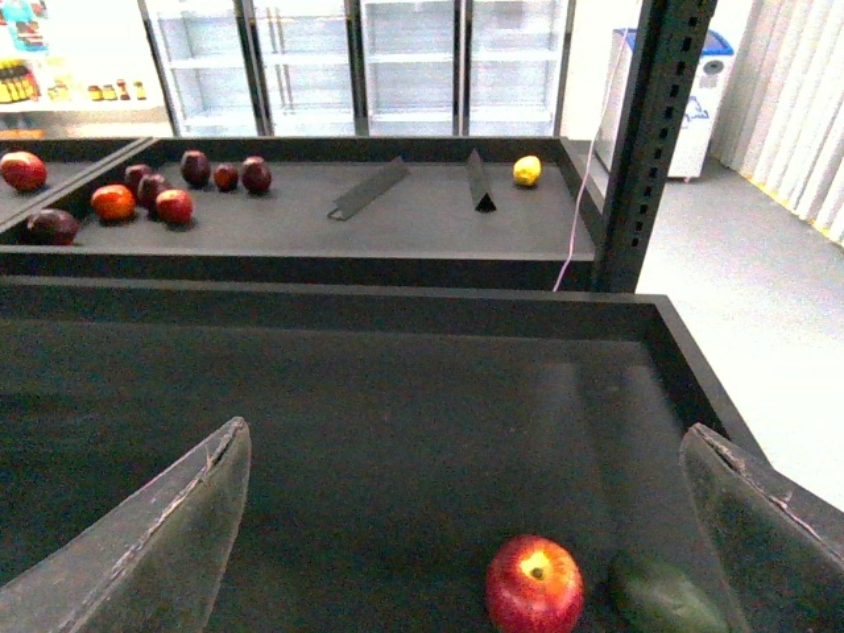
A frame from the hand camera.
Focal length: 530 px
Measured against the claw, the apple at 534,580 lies right.
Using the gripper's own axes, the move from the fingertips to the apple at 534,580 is 8.3 cm to the right, 32.7 cm down and 18.8 cm forward.
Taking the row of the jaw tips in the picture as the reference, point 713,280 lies above it.
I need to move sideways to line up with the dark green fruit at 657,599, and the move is 17.8 cm to the right.
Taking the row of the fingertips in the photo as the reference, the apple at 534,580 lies below it.
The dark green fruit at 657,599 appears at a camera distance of 41.2 cm.
